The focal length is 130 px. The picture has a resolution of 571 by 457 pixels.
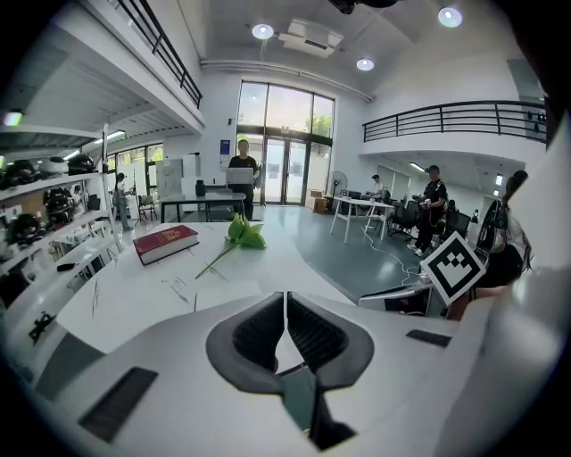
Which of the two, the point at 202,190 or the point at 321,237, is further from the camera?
the point at 321,237

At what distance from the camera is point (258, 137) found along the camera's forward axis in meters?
4.075

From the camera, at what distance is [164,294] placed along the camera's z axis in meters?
0.241

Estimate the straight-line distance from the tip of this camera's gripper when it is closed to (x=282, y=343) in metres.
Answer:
0.167

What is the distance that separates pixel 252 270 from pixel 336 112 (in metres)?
6.040

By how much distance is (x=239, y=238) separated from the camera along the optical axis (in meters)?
0.472

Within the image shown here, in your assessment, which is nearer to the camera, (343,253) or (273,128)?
(343,253)

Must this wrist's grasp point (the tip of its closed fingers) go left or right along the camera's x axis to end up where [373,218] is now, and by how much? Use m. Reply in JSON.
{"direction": "right", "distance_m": 1.974}

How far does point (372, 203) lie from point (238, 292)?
2.714 m

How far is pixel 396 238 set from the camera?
274.5cm

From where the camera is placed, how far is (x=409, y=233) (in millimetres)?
2913

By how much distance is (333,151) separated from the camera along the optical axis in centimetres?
456.0

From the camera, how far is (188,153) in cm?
343.7

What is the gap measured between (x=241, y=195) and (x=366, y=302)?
187.1 cm

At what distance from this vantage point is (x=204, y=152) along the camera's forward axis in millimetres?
3574

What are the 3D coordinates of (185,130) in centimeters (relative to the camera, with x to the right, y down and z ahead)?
(-300.3, -287.6, 310.8)

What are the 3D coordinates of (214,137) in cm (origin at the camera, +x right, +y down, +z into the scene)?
(-212.5, -268.5, 351.4)

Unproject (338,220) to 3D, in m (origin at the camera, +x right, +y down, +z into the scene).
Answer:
(1.656, -0.138, 3.896)

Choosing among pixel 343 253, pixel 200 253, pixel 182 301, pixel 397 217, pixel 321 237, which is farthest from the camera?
pixel 397 217

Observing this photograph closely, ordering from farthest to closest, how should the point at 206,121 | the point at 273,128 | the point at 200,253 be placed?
the point at 273,128 > the point at 206,121 > the point at 200,253

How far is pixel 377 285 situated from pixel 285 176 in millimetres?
4375

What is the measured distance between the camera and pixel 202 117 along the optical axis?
2935 mm

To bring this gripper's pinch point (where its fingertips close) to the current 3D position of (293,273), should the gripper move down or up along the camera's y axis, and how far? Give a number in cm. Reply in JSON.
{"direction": "down", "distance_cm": 8.8}

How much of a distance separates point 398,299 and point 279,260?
33.7 centimetres

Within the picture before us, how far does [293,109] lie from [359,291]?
5.548 meters

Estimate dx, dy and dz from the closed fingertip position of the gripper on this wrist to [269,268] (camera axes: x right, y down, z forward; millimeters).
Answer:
(-48, 77, 282)

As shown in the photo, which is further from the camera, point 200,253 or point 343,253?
point 343,253
